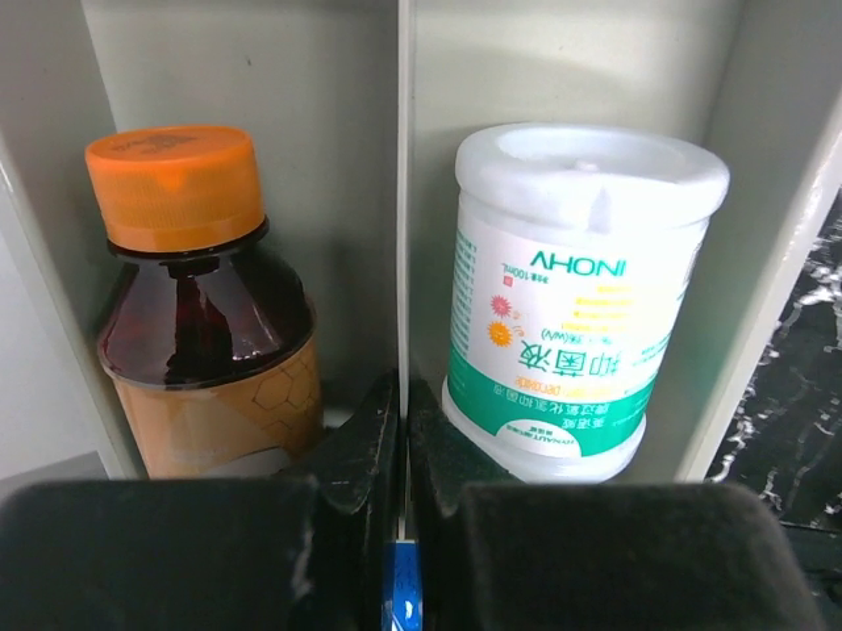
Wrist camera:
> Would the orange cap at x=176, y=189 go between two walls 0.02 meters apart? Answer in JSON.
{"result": false}
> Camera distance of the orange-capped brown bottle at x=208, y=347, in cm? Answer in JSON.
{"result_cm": 11.4}
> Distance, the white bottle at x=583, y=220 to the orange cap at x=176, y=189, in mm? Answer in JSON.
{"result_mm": 81}
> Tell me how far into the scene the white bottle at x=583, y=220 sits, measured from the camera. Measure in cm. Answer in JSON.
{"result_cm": 10.2}
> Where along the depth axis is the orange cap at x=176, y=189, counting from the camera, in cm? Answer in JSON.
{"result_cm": 10.2}
